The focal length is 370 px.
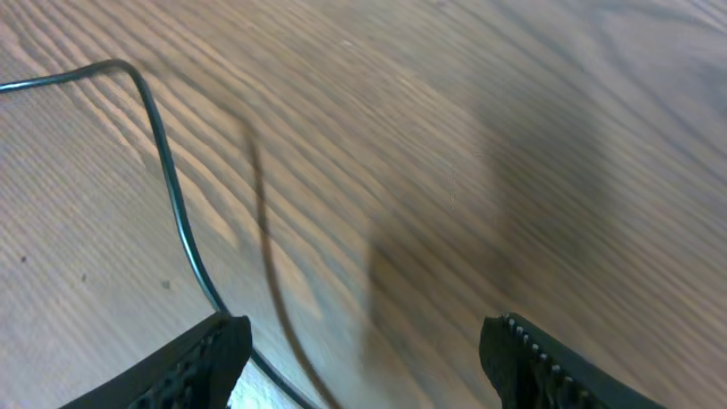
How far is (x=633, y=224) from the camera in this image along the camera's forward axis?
195 mm

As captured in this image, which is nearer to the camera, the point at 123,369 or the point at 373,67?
the point at 123,369

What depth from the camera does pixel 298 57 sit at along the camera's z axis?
22.9 centimetres

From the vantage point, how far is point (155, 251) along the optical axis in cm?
19.7

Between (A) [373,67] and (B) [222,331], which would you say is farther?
(A) [373,67]

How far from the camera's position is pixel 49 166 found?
0.21 meters

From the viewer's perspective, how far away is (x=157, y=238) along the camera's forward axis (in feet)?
0.65

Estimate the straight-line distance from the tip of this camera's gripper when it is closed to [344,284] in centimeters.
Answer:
9.5

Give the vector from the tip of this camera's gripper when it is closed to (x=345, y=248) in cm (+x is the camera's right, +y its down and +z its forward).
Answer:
(-1.0, -1.1, 10.0)

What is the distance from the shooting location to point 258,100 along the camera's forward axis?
22.1 centimetres

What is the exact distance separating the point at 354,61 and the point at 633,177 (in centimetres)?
17.3

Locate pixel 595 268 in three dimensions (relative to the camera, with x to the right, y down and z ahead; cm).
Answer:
(11.9, 3.3, 18.9)

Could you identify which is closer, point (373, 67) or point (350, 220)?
point (350, 220)

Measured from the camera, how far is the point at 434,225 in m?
0.20

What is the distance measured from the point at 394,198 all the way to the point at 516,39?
0.13m

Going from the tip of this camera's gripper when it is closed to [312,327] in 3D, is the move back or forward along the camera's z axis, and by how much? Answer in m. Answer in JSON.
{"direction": "forward", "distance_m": 0.089}

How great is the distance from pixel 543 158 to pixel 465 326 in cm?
10.3

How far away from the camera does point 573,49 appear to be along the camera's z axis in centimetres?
22.7

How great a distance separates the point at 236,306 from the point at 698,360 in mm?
227

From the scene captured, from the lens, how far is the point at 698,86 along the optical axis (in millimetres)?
217

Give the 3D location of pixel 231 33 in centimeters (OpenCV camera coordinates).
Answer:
(-8.7, -11.0, 23.6)

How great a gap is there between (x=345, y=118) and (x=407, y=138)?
0.04 m

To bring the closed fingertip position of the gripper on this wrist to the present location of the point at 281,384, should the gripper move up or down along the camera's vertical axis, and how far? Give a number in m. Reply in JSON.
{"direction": "down", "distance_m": 0.053}

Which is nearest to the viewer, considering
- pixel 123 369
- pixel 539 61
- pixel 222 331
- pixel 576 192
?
pixel 222 331

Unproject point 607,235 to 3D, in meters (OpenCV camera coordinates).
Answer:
(0.128, 0.016, 0.194)

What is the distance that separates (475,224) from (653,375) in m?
0.11

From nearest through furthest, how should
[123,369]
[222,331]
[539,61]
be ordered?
[222,331]
[123,369]
[539,61]
